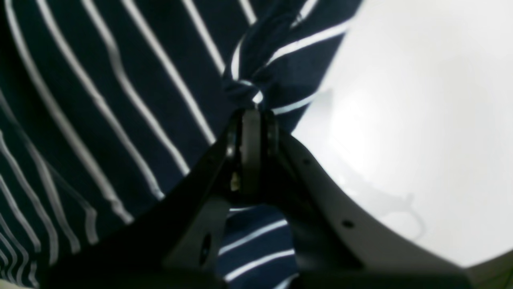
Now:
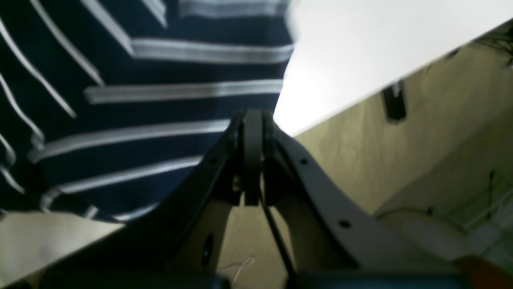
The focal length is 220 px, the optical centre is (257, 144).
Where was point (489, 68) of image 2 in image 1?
out of view
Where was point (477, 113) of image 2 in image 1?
out of view
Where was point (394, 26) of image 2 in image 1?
[481, 232]
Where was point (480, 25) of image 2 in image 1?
out of view
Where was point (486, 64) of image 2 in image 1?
out of view
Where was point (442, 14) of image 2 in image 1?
out of view
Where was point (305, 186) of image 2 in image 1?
on the gripper
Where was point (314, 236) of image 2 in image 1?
on the gripper
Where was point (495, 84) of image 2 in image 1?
out of view
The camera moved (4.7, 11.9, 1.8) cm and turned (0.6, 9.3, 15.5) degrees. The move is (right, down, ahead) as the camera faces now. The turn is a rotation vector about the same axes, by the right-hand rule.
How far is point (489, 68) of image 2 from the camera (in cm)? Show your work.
In image 1: out of view, so can't triangulate
Estimated depth: about 108.3 cm
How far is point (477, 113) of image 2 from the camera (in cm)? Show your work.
In image 1: out of view, so can't triangulate
Estimated depth: about 115.9 cm
